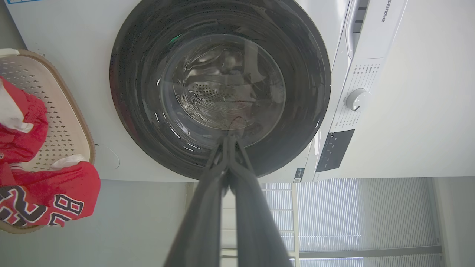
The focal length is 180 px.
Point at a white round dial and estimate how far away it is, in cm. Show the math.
Location: (358, 100)
Edge pixels: (351, 110), (363, 88)
Apparent size = √((363 − 351)² + (110 − 88)²) = 25 px
Physical size ≈ 5.8 cm
Distance from the camera = focal length × physical size / apparent size = 180 × 5.8 / 25 = 41.8 cm
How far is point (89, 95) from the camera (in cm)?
45.0
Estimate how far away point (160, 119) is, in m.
0.45
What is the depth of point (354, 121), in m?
0.50
